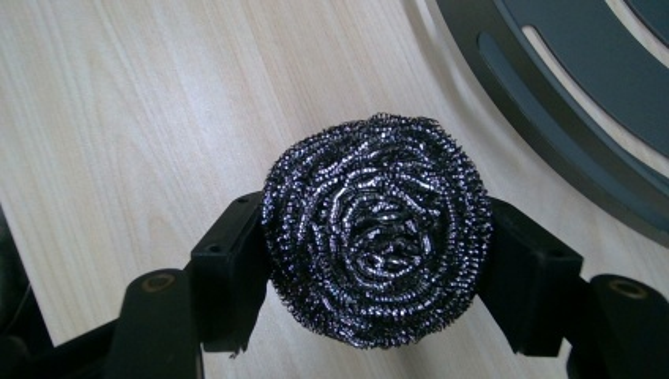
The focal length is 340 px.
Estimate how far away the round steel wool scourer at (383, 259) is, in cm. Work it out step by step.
Actual span: about 4.6 cm
Opposite edges: (360, 120), (398, 344)
Apparent span = sqrt((398 - 360)^2 + (344 - 120)^2) = 227 px
Distance from the camera = focal length * actual span / apparent span = 340 * 4.6 / 227 = 6.9 cm
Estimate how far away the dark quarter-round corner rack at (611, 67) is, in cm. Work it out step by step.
Actual span: about 6.8 cm
Opposite edges: (531, 143), (638, 43)
Apparent span = sqrt((638 - 531)^2 + (143 - 43)^2) = 146 px
Distance from the camera = focal length * actual span / apparent span = 340 * 6.8 / 146 = 15.8 cm
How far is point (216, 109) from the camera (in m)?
0.165
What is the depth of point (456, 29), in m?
0.155
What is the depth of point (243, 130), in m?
0.164
